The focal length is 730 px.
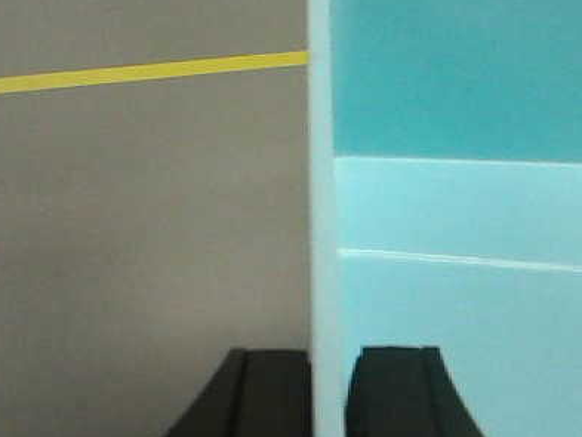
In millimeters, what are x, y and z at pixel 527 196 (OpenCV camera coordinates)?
(83, -8, 254)

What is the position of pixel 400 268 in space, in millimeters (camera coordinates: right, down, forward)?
(34, 16, 226)

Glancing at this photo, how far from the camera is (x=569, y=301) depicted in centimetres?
21.8

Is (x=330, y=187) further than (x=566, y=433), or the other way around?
(x=566, y=433)

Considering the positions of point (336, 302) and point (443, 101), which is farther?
point (443, 101)

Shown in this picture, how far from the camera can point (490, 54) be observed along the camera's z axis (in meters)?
0.188

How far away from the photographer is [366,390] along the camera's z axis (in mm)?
95

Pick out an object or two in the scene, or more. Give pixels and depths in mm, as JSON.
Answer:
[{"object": "blue bin", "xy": [559, 218], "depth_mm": 244}]

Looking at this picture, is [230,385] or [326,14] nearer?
[230,385]

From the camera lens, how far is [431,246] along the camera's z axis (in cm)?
23.1

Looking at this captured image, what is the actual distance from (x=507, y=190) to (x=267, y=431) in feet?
0.620

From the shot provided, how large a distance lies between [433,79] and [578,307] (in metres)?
0.082

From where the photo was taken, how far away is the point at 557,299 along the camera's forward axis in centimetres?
21.8

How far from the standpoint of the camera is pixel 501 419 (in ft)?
0.643

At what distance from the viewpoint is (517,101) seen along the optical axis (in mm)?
206

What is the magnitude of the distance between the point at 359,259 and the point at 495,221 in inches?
1.91

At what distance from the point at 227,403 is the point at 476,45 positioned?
0.418ft

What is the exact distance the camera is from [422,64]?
7.58 inches
